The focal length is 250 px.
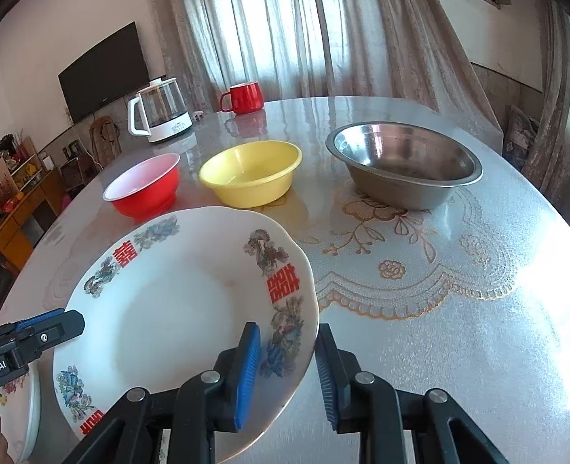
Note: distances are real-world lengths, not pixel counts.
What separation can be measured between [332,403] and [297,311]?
0.059 meters

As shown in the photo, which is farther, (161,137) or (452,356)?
(161,137)

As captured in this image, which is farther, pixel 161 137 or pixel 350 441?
pixel 161 137

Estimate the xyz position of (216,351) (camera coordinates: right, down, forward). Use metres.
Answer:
(-0.044, 0.074, 0.139)

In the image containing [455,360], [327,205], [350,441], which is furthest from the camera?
[327,205]

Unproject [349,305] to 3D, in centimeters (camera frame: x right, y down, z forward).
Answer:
(4.4, 4.9, 16.0)

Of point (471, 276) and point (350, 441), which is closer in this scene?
point (350, 441)

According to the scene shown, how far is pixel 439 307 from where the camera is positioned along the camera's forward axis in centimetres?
14.6

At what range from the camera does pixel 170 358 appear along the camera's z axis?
0.138 meters

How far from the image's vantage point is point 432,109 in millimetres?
1262

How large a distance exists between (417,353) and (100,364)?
0.724 feet

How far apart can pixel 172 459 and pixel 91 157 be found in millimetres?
2661

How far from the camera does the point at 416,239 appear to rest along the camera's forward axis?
0.653 feet

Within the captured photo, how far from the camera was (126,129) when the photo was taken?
5.729 ft

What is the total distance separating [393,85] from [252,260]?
1721 millimetres

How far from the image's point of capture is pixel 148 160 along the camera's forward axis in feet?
1.041

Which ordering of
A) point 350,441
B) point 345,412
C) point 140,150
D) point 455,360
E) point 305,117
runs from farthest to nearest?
point 140,150, point 305,117, point 455,360, point 350,441, point 345,412

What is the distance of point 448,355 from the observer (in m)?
0.119

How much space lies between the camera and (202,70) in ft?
4.779

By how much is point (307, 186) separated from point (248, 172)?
81 millimetres

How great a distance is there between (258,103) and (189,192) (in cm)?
43.6

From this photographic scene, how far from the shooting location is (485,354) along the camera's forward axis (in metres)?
0.111

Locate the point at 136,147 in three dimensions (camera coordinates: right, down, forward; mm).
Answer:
(-447, -272, 631)
